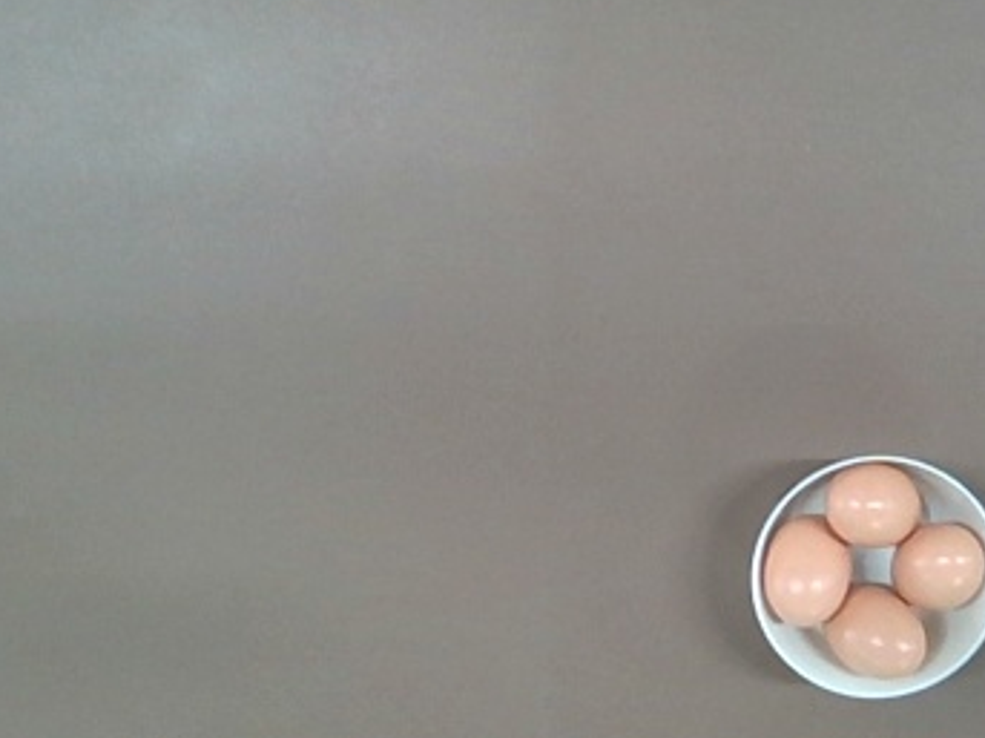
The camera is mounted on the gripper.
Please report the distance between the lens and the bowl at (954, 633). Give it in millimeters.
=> 532 millimeters
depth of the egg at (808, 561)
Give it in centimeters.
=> 52.2 centimeters
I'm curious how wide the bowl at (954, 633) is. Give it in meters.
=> 0.119 meters
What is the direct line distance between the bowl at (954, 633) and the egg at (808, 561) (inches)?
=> 3.2 inches
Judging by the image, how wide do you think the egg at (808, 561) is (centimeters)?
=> 4.1 centimeters
